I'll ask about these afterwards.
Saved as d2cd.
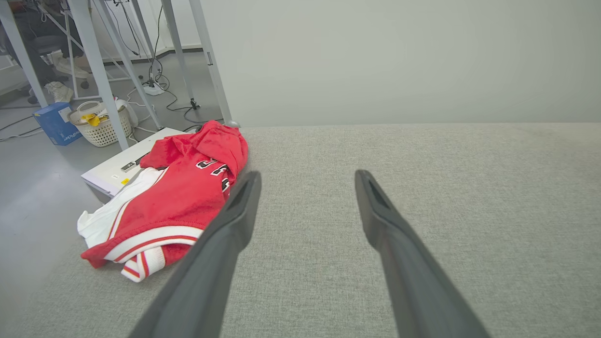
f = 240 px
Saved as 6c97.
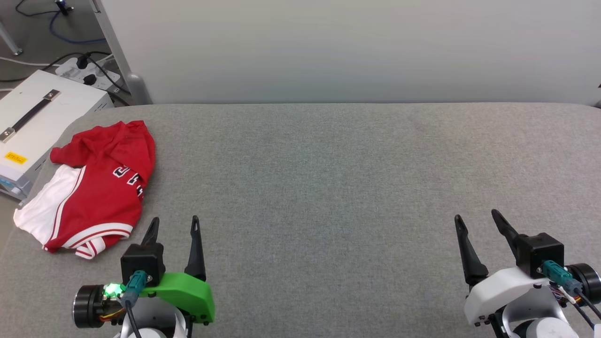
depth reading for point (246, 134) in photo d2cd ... 43.1 centimeters
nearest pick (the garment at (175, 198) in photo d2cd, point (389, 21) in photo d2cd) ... The garment at (175, 198) in photo d2cd
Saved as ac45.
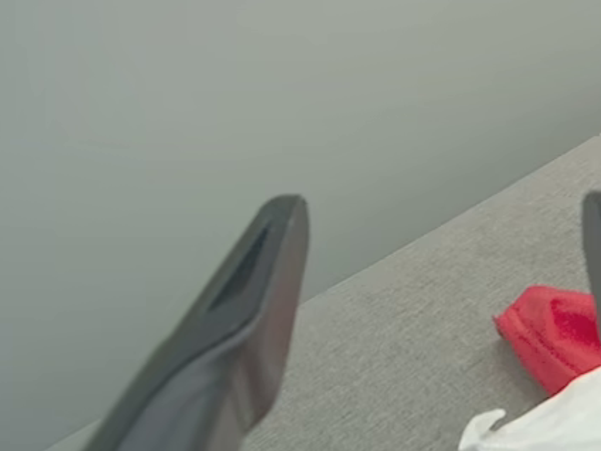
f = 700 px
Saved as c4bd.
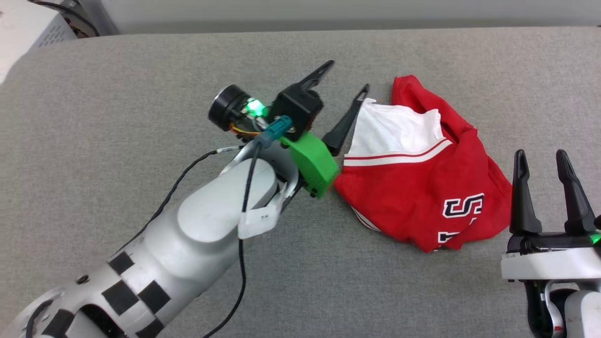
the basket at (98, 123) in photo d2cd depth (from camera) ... 101.0 centimeters
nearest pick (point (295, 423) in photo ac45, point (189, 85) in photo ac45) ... Point (295, 423) in photo ac45
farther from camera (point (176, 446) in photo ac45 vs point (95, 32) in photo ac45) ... Point (95, 32) in photo ac45
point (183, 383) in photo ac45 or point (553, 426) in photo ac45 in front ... Point (183, 383) in photo ac45
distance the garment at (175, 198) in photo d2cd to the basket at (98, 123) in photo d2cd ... 110.9 centimeters
